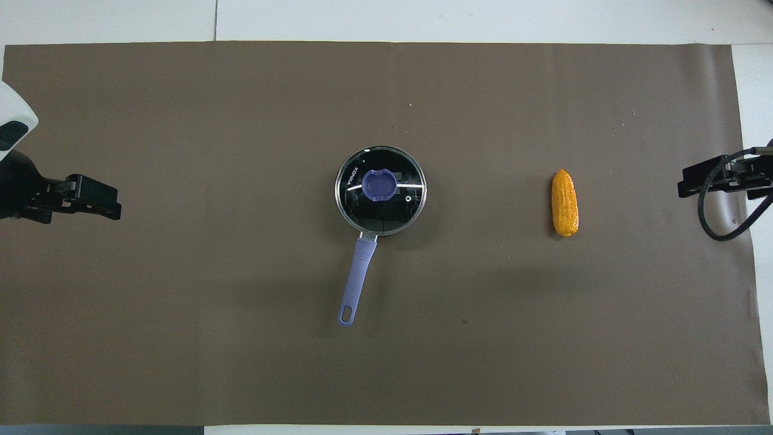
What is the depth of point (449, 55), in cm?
88.9
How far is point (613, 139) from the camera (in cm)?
87.7
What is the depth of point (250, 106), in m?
0.88
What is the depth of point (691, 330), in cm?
83.6
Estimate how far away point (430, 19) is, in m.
0.91
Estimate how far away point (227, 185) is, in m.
0.86
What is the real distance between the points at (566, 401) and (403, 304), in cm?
37.1
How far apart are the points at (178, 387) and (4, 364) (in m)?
0.35
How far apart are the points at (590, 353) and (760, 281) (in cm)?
37.9
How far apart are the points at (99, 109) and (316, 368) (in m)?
0.71
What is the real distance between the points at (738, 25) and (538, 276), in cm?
71.9
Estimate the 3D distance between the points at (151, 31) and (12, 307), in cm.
64.3
